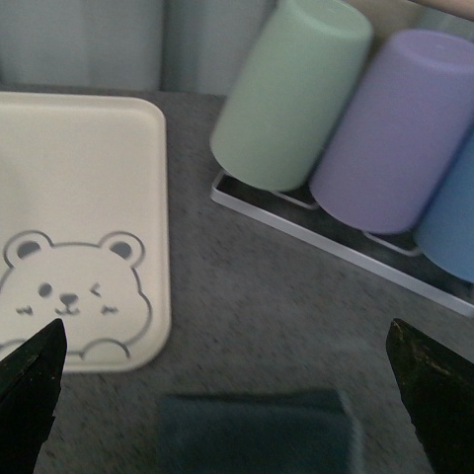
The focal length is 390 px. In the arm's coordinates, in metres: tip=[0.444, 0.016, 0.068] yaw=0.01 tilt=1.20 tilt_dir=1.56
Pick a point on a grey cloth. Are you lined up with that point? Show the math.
Grey cloth: at (302, 432)
Spot straight below the gripper: (185, 454)
Error right in the image ≈ 0.068 m
Error up in the image ≈ 0.012 m
Image right, in the arm's axes = (cos(yaw), sin(yaw)) = (cos(0.01), sin(0.01)) = (1.000, 0.010)
Image up, in the arm's axes = (-sin(yaw), cos(yaw)) = (-0.010, 1.000)
Move = error right × image right + error up × image up = 0.068 × (1.000, 0.010) + 0.012 × (-0.010, 1.000) = (0.068, 0.013) m
New position = tip + move = (0.444, 0.016) + (0.068, 0.013) = (0.512, 0.029) m
Length of the move = √(0.068² + 0.013²) = 0.069 m
Lined up (within 0.02 m)? 0.069 ≥ 0.02, so no
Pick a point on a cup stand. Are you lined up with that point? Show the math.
Cup stand: at (393, 257)
Spot straight below the gripper: (185, 454)
Error right in the image ≈ 0.168 m
Error up in the image ≈ 0.146 m
Image right, in the arm's axes = (cos(yaw), sin(yaw)) = (cos(0.01), sin(0.01)) = (1.000, 0.010)
Image up, in the arm's axes = (-sin(yaw), cos(yaw)) = (-0.010, 1.000)
Move = error right × image right + error up × image up = 0.168 × (1.000, 0.010) + 0.146 × (-0.010, 1.000) = (0.167, 0.148) m
New position = tip + move = (0.444, 0.016) + (0.167, 0.148) = (0.611, 0.164) m
Length of the move = √(0.167² + 0.148²) = 0.223 m
Lined up (within 0.02 m)? 0.223 ≥ 0.02, so no
